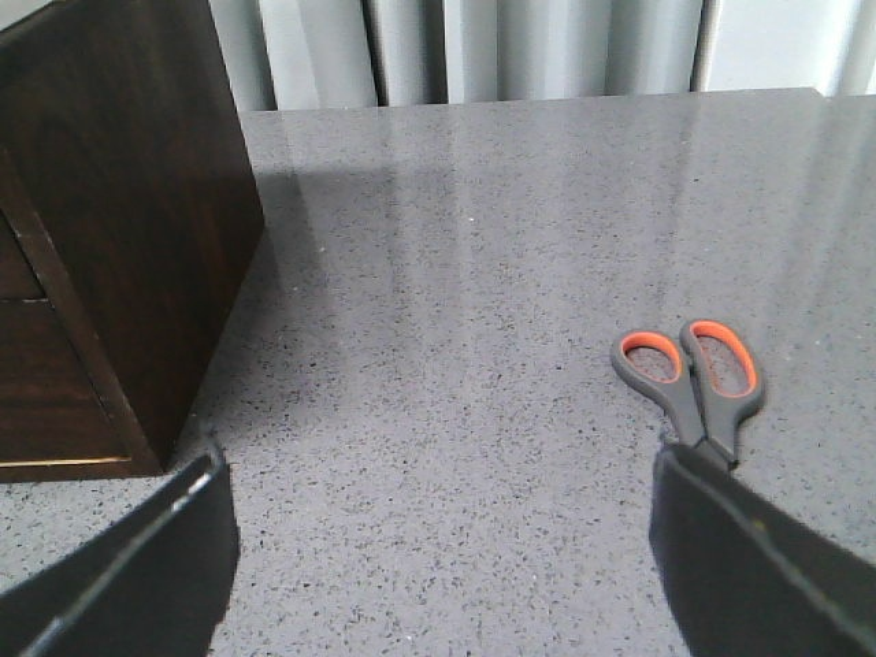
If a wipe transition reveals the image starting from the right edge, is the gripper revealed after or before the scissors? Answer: after
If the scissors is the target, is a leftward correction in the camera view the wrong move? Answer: yes
